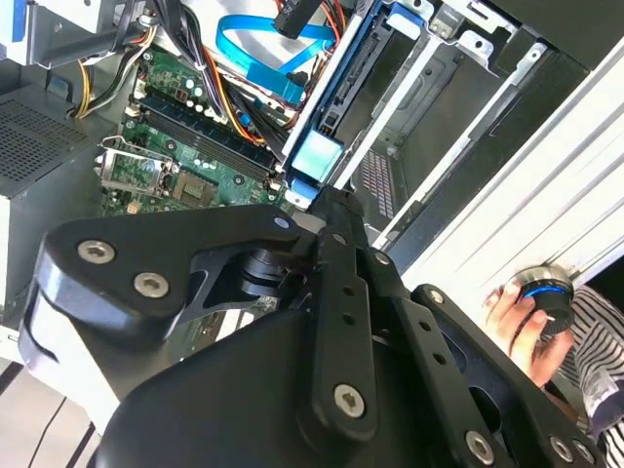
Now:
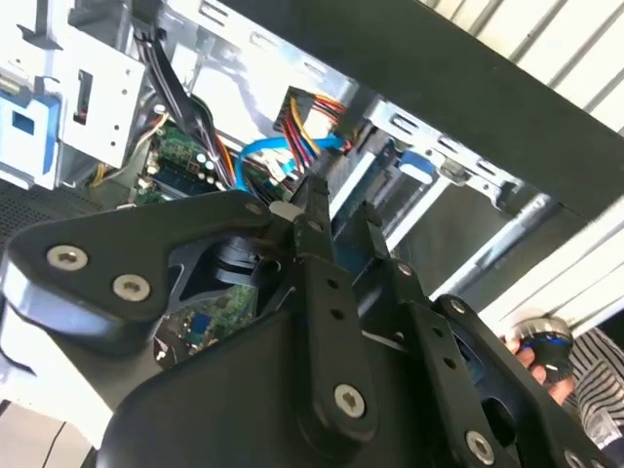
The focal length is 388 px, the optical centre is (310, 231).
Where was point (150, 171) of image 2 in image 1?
[137, 96]
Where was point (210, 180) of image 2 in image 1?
[198, 109]
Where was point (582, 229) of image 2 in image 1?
[581, 81]
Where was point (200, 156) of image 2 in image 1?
[188, 82]
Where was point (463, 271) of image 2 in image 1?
[456, 148]
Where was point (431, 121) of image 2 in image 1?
out of view
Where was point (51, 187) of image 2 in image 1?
[23, 62]
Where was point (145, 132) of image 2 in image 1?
[132, 54]
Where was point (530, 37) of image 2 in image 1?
out of view
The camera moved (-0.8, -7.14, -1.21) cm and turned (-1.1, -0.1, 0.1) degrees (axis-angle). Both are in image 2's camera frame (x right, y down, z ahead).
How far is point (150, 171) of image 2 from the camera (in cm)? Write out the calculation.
In image 1: (137, 96)
Lens distortion: small
With the camera's turn undone = (137, 96) rotated by (1.1, 0.1, -0.1) degrees = (136, 88)
Parallax in y = 88 - 171 = -83 px
Pixels from centre = 88 - 231 = -143 px
Depth = (focal length * move down - pixels from centre * move ahead) / parallax = (388 * (-7.14) - (-143) * (-1.21)) / (-83) = (-2770.32 - 173.03) / (-83) = -2943.35 / (-83) = 35.5 cm
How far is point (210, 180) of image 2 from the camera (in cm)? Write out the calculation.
In image 1: (198, 109)
Lens distortion: small
With the camera's turn undone = (198, 109) rotated by (1.1, 0.1, -0.1) degrees = (198, 101)
Parallax in y = 101 - 180 = -79 px
Pixels from centre = 101 - 231 = -130 px
Depth = (focal length * move down - pixels from centre * move ahead) / parallax = (388 * (-7.14) - (-130) * (-1.21)) / (-79) = (-2770.32 - 157.3) / (-79) = -2927.62 / (-79) = 37.1 cm
